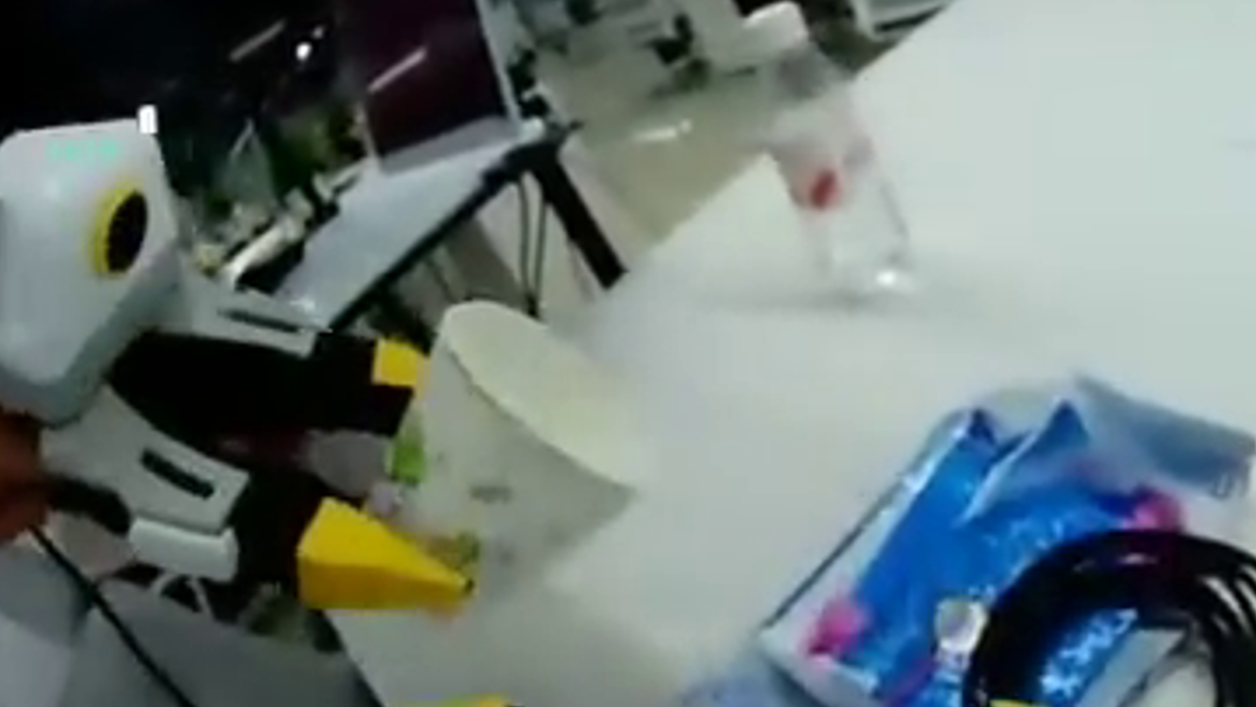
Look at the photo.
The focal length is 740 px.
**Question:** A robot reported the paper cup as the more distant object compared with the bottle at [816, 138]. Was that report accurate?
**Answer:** no

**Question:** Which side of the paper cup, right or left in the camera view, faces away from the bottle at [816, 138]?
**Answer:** left

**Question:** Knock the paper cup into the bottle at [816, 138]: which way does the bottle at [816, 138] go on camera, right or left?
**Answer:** right

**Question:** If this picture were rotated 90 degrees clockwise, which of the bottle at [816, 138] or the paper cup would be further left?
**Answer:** the paper cup

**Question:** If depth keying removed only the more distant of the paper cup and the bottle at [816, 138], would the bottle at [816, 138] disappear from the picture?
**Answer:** yes

